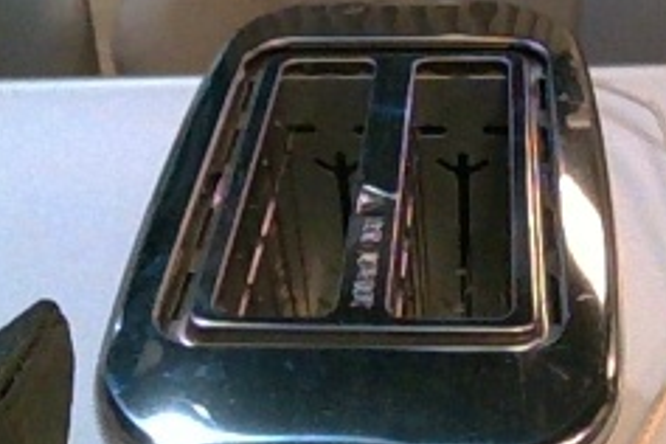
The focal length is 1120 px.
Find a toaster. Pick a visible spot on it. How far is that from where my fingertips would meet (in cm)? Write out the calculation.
Where the fingertips would meet: at (526, 349), depth ≈ 10.0 cm
Toaster: at (361, 377), depth ≈ 30.0 cm
Ahead = object depth - fingertip depth = 30.0 - 10.0 = 20.0 cm
Right of the fingertips ≈ -2.9 cm
Down from the fingertips ≈ 5.3 cm
Straight-line distance = √(ahead² + right² + down²) = √(20.0² + (-2.9)² + 5.3²) = 20.9 cm
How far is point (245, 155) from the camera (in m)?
0.40
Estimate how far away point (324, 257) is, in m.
0.48
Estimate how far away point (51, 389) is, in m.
0.10
